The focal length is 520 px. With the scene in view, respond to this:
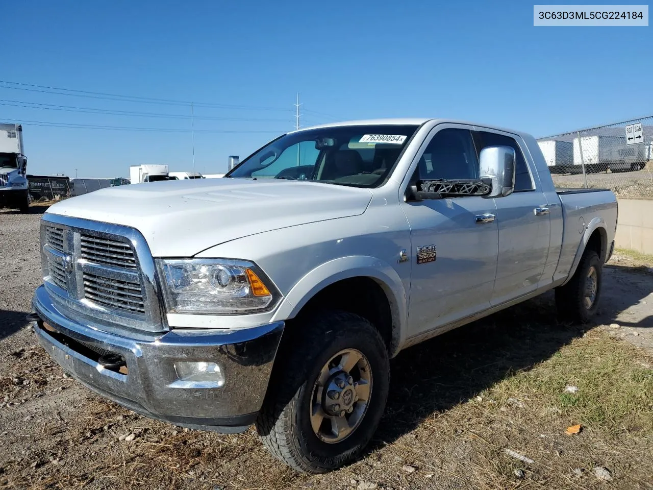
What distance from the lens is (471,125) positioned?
3979 millimetres

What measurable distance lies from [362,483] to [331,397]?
45cm

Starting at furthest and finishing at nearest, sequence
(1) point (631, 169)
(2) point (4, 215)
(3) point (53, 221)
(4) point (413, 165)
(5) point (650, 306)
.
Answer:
(2) point (4, 215) → (1) point (631, 169) → (5) point (650, 306) → (4) point (413, 165) → (3) point (53, 221)

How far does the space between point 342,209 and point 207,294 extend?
887 mm

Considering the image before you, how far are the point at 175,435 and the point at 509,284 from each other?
8.46ft

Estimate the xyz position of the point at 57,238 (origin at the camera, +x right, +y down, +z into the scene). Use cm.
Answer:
(-140, -3, 269)

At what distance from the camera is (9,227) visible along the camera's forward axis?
1327 centimetres

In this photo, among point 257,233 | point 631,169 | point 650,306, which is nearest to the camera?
point 257,233

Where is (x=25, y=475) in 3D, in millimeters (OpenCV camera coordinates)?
(-1493, 1144, 2561)

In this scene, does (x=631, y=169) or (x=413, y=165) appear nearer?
(x=413, y=165)

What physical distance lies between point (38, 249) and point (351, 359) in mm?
8341

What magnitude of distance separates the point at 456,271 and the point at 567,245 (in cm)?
193

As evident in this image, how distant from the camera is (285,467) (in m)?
2.67

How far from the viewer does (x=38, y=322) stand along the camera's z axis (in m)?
2.84

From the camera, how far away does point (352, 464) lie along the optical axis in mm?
2715

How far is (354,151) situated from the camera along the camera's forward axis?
3510 millimetres

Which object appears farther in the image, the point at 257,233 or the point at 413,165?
the point at 413,165

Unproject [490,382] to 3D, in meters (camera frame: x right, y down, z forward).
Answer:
(1.20, 1.01, 3.79)

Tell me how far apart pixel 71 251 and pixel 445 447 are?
2.24 meters

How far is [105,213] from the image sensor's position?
2404 millimetres

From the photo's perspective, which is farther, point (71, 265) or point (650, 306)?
point (650, 306)

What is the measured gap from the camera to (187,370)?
2.18m

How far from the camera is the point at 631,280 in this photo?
7402mm
